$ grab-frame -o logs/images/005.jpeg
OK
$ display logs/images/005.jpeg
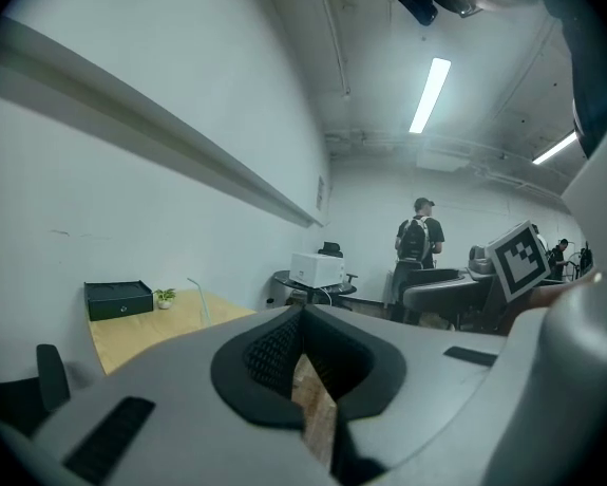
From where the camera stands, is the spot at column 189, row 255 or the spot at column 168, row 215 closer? the spot at column 168, row 215
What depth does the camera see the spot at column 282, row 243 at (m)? 1.78 meters
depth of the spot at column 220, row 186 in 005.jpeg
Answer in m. 0.87 meters
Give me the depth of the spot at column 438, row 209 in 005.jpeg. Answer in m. 2.57 meters
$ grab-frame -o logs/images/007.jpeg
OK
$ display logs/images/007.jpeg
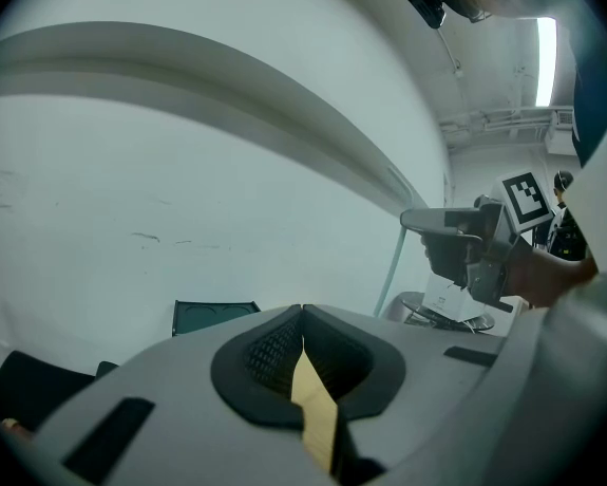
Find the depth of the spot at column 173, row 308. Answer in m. 0.37 meters
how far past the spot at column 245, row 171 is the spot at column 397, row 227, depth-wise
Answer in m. 0.65 meters
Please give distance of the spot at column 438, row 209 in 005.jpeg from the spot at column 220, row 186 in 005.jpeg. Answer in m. 3.62 meters
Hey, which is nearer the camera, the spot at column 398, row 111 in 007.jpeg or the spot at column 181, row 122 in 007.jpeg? the spot at column 181, row 122 in 007.jpeg
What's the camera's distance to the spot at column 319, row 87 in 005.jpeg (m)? 1.48 meters
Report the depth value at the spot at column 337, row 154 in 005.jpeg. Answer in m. 3.06 meters
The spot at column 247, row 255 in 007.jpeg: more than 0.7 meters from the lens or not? nope
